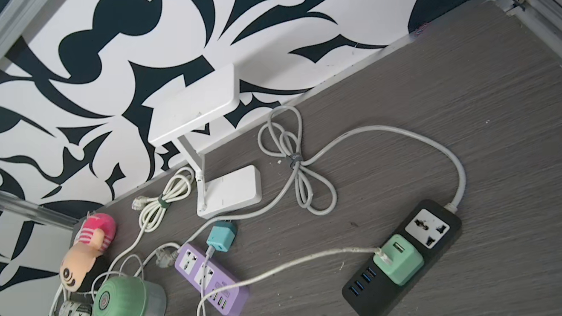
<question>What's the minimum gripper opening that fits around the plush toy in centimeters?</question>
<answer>My estimate is 9.3 cm.</answer>
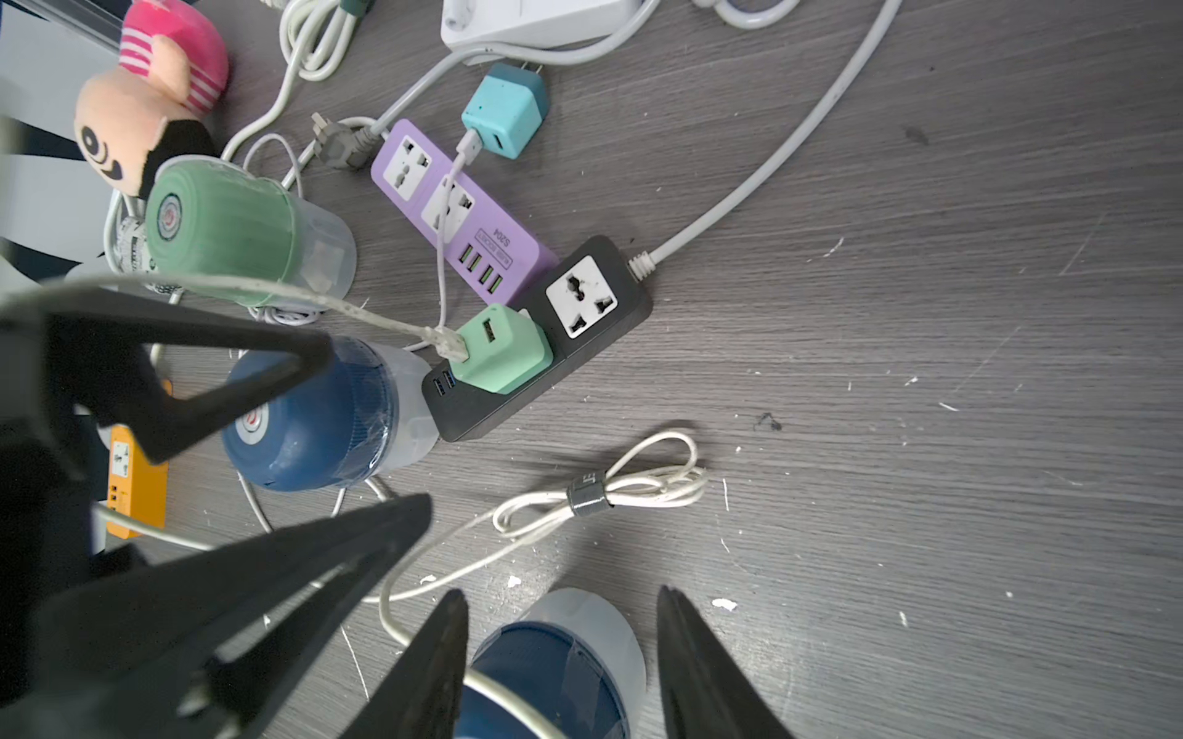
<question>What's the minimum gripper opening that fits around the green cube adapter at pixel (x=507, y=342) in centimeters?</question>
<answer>My estimate is 4.8 cm.</answer>
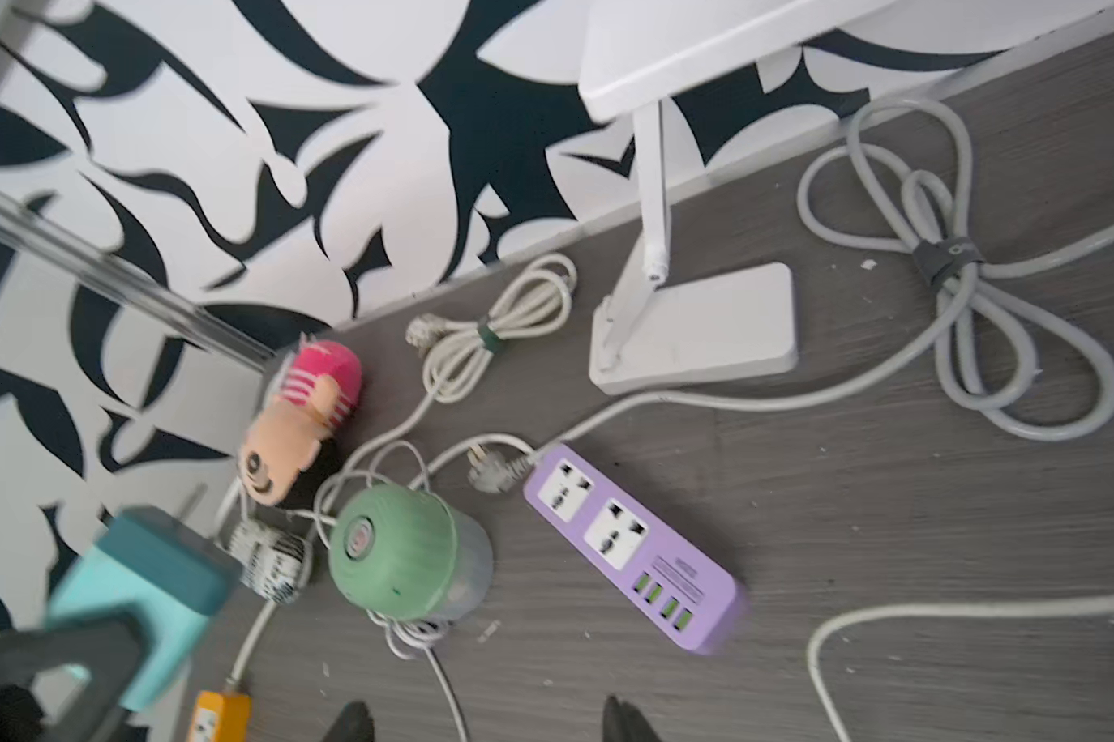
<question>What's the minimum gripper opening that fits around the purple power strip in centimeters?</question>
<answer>My estimate is 4.8 cm.</answer>
